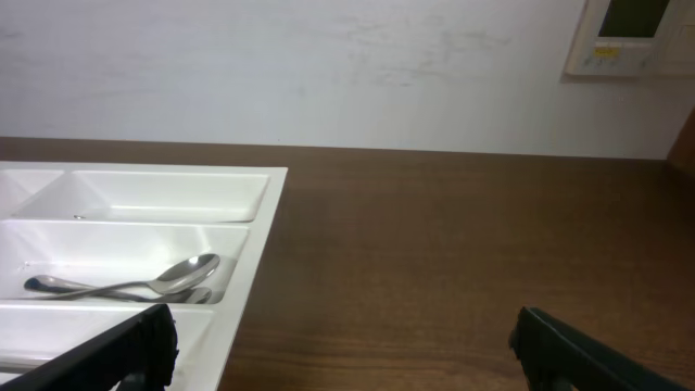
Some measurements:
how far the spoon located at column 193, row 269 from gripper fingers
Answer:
~28.3 cm.
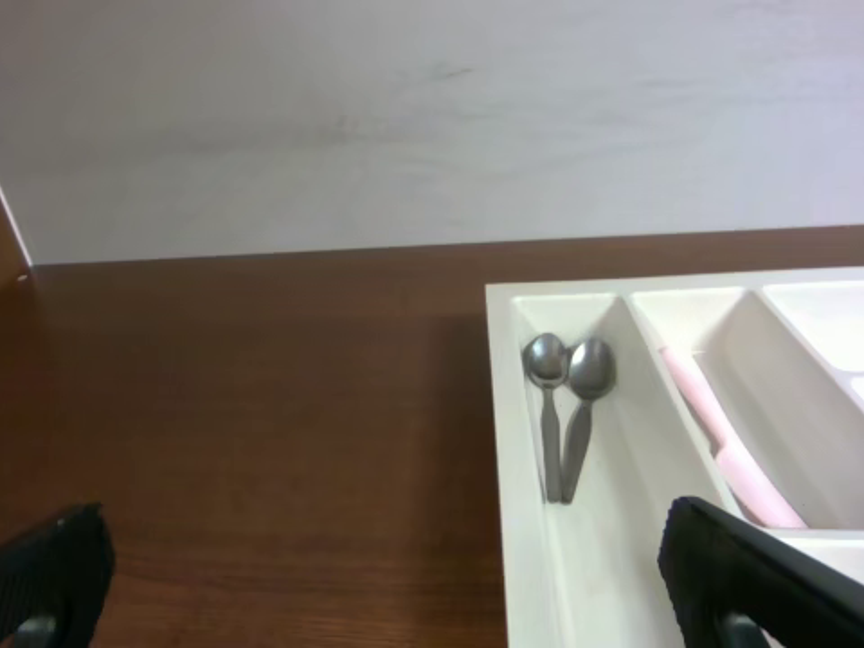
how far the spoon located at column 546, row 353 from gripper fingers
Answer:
~31.8 cm.
